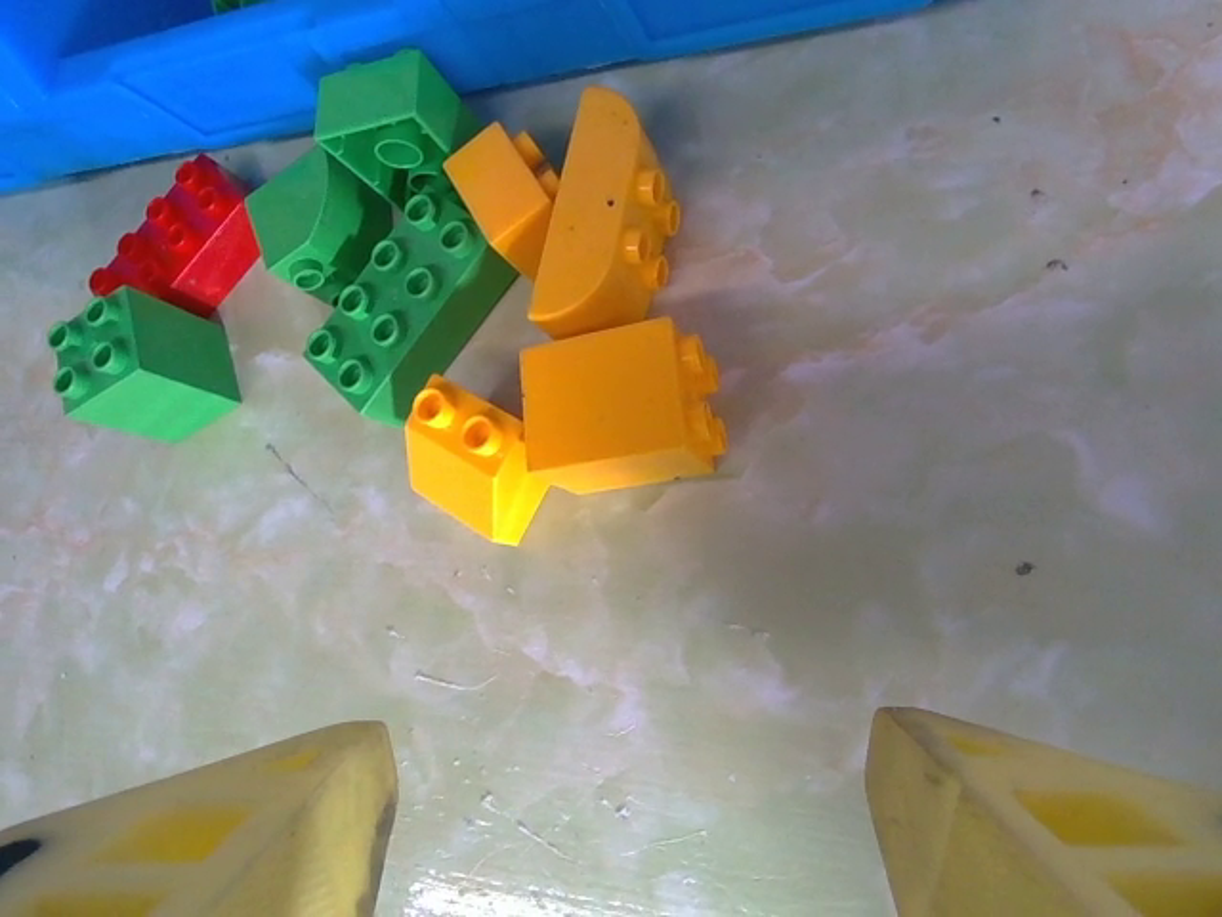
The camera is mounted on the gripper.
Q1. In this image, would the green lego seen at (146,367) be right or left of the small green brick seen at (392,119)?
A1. left

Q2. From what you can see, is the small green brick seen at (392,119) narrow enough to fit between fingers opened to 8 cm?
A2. yes

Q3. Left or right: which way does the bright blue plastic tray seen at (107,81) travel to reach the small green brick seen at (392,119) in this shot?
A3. right

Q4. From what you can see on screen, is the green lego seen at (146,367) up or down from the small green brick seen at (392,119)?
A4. down

